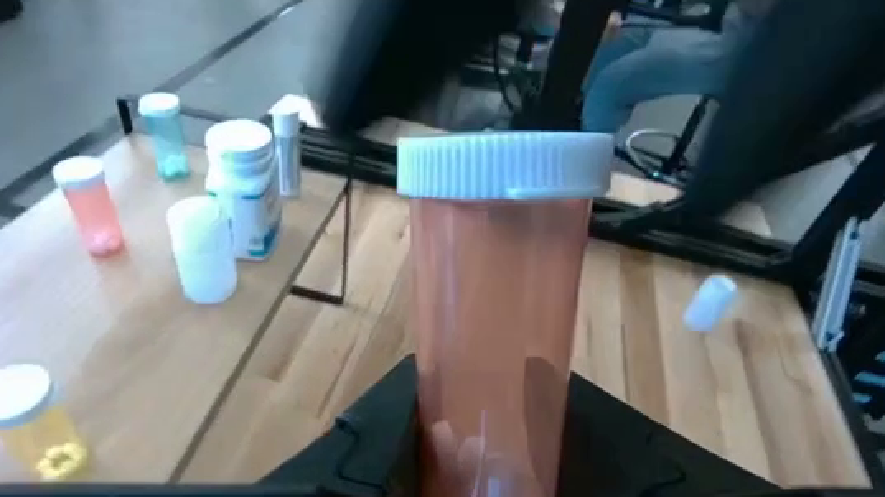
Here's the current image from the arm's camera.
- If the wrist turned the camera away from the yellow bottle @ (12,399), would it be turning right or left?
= right
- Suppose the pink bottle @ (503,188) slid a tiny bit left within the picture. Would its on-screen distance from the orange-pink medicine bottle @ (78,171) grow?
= no
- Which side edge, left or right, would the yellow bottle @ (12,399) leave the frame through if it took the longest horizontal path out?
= right
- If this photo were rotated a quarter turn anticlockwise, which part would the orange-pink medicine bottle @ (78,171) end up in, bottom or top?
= bottom
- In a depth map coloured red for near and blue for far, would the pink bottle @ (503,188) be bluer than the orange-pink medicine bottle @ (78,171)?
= no
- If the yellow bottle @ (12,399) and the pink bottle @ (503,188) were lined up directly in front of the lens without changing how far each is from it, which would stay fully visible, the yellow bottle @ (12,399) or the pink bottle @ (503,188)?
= the pink bottle
